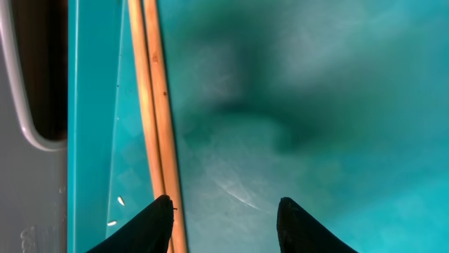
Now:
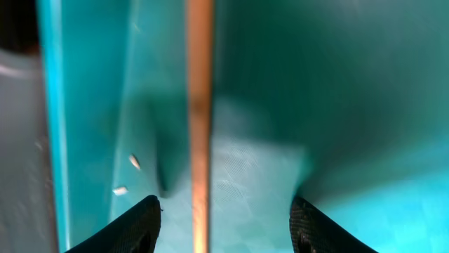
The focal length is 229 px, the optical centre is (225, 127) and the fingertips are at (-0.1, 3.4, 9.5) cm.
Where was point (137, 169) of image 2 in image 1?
[122, 205]
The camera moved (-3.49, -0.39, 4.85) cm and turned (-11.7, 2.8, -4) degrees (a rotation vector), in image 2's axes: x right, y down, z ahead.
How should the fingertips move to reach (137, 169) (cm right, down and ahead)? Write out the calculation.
Match in image 1: (122, 205)
Lens distortion: small
With the camera's turn undone = (122, 205) rotated by (11.7, -2.8, 4) degrees = (110, 149)
Parallax in x = 110 - 137 = -27 px
Pixels from centre = 110 - 225 = -115 px
Depth = (focal length * move right - pixels from centre * move ahead) / parallax = (229 * (-3.49) - (-115) * 4.85) / (-27) = (-799.21 - (-557.75)) / (-27) = -241.46 / (-27) = 8.9 cm
Right of the camera = (x - centre x) * depth / focal length = (137 - 225) * 8.9 / 229 = -3.4 cm
Down from the camera = (y - centre y) * depth / focal length = (169 - 127) * 8.9 / 229 = 1.6 cm
From the fingertips = (right, down, depth) - fingertips = (-3.4, 1.6, 8.9) - (-0.1, 3.4, 9.5) = (-3.3, -1.8, -0.6) cm
If I closed now, would that point be between the fingertips? maybe
